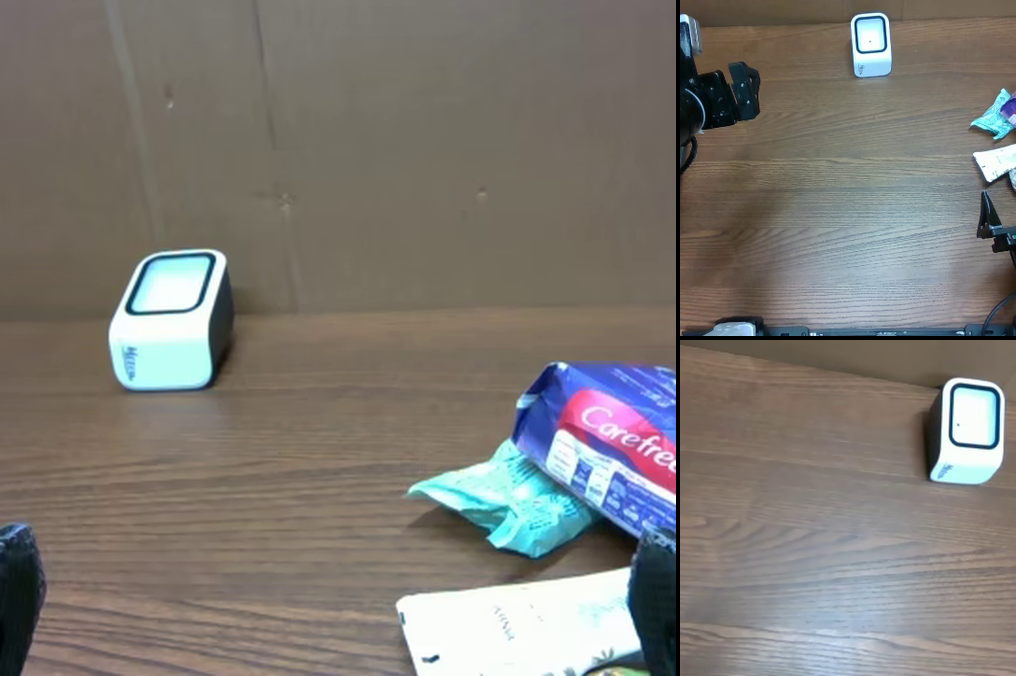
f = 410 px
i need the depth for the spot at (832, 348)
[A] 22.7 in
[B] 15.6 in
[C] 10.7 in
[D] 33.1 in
A
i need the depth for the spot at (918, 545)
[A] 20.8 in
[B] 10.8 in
A
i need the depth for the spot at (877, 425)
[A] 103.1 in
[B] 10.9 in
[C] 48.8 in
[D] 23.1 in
D
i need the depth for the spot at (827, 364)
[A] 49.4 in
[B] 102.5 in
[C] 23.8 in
C
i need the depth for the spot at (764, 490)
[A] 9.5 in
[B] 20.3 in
B
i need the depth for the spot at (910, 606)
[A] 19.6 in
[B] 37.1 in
A
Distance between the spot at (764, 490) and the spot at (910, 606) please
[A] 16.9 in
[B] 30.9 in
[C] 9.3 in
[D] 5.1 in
C
